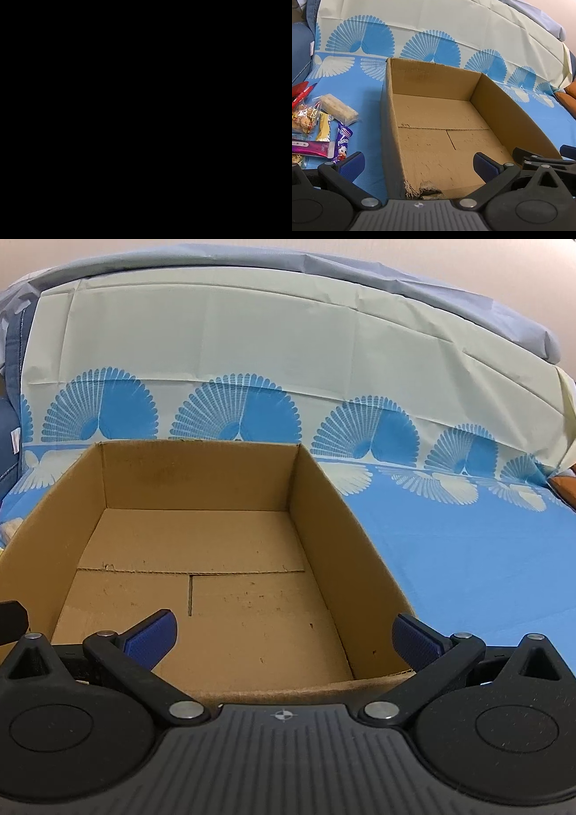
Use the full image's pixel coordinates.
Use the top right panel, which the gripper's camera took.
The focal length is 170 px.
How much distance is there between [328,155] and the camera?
23.1 cm

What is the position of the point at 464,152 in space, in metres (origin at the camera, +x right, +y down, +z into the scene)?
(0.066, 0.079, 0.348)

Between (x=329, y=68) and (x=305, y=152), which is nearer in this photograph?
(x=305, y=152)

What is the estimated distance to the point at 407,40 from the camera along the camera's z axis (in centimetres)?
61.0

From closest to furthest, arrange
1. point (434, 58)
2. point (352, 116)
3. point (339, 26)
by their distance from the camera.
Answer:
point (352, 116)
point (339, 26)
point (434, 58)

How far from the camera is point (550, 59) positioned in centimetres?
90.7

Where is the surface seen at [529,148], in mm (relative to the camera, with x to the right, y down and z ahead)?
(211, 72, 322)

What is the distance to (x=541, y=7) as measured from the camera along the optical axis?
2.666ft

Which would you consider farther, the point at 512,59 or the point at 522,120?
the point at 512,59

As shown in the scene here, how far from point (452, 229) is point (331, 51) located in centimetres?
68.3

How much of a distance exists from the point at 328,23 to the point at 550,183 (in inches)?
28.12

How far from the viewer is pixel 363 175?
0.260 metres

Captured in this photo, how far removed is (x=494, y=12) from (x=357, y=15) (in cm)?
62.5

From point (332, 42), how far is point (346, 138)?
45.1 centimetres

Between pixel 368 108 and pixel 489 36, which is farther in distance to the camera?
pixel 489 36

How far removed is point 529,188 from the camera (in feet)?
0.215

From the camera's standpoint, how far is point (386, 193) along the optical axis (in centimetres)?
24.7

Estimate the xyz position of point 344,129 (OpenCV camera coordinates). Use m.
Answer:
(-0.176, 0.029, 0.296)

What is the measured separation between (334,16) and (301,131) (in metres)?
0.465

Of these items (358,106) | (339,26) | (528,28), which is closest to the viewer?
(358,106)

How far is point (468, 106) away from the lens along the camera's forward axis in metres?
0.503

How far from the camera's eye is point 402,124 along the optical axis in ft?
1.182

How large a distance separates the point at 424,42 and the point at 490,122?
1.377 feet
